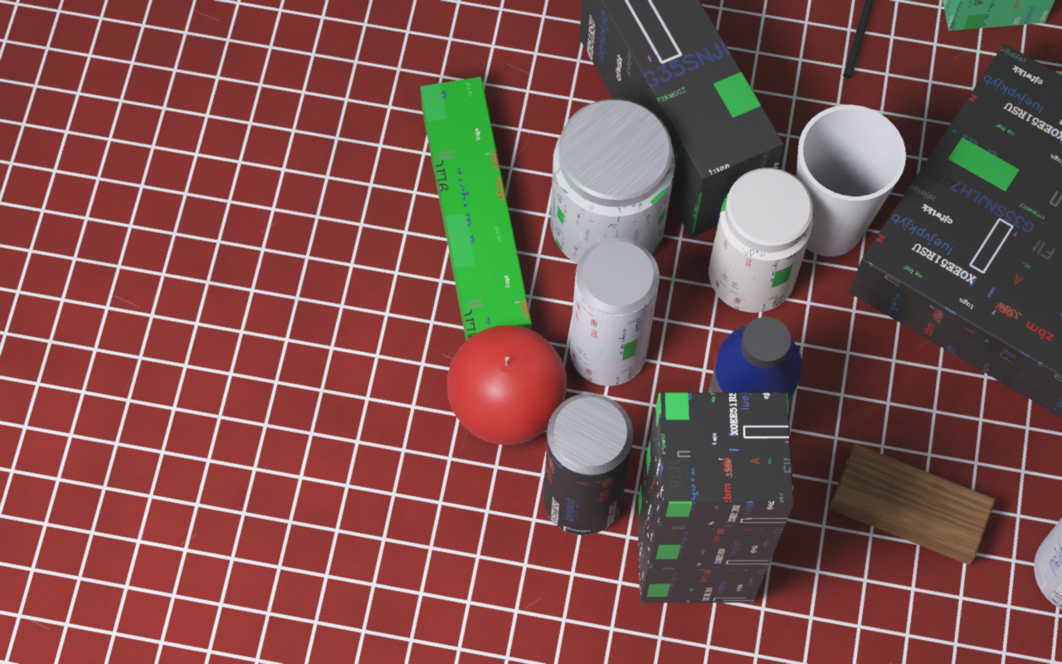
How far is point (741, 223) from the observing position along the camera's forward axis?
1.40 meters

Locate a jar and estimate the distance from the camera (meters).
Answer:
(611, 178), 1.410 meters

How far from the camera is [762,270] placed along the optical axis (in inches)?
56.32

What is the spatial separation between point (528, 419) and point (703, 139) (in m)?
0.22

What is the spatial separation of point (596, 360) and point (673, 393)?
0.19 m

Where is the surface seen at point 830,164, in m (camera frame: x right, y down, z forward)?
(0.209, -0.116, 1.498)

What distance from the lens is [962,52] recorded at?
1584 millimetres

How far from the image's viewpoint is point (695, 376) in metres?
1.48

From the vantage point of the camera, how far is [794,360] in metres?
1.38

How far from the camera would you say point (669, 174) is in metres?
1.43

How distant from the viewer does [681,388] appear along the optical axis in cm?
147.9

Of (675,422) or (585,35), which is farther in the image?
(585,35)

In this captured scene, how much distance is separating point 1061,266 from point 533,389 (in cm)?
36.9

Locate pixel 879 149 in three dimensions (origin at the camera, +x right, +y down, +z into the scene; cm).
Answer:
(23.6, -12.3, 146.0)

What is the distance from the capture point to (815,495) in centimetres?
145.1

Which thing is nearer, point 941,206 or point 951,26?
point 941,206

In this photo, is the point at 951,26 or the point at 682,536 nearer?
the point at 682,536

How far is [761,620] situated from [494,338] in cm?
25.5
